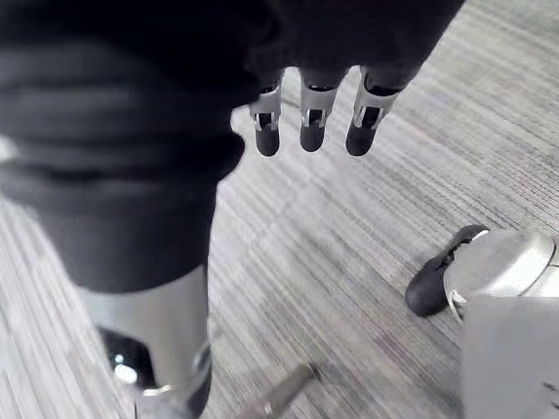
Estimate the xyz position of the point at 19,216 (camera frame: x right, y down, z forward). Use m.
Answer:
(-0.913, 0.026, 0.977)

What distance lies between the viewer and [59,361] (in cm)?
76.1

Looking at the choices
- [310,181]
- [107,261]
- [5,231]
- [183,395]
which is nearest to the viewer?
[107,261]

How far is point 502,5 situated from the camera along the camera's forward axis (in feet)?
1.927

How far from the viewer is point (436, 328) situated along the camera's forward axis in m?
0.524

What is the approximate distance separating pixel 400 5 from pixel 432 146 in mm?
589

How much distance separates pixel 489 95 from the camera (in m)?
0.565

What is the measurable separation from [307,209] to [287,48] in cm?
59.0

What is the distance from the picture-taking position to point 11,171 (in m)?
0.061

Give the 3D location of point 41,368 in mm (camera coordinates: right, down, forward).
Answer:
(-670, 450, 780)

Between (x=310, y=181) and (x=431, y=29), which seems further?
(x=310, y=181)

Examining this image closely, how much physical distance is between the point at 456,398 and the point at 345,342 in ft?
0.609

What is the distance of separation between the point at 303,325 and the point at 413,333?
198 millimetres

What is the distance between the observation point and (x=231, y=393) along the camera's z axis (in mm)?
626

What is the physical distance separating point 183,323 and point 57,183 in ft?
0.248

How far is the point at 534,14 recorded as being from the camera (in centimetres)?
56.0

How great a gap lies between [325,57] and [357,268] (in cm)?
55.2

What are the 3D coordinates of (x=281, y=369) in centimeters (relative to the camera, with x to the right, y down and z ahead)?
(0.3, 32.6, 59.6)

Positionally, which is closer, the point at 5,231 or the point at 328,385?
the point at 328,385

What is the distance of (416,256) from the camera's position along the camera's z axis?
56.1 cm

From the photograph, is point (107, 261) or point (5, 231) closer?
point (107, 261)

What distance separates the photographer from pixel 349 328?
568 millimetres

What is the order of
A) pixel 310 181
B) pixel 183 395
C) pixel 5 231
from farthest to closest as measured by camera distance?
pixel 5 231 → pixel 310 181 → pixel 183 395
